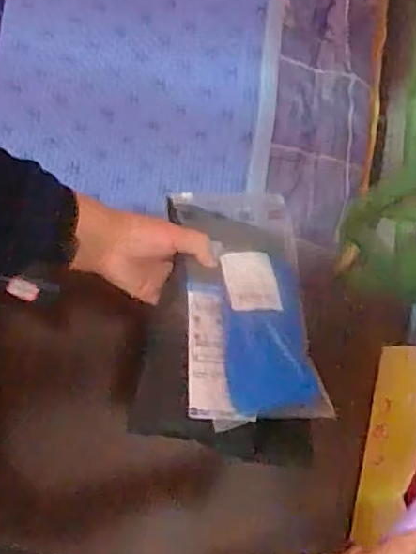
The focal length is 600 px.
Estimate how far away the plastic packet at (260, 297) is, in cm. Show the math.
Endpoints: (240, 194), (262, 419)
Actual span ≈ 22.5 cm
Apparent span = sqrt((262 - 240)^2 + (419 - 194)^2) = 226 px
Depth = focal length * actual span / apparent span = 600 * 22.5 / 226 = 59.7 cm
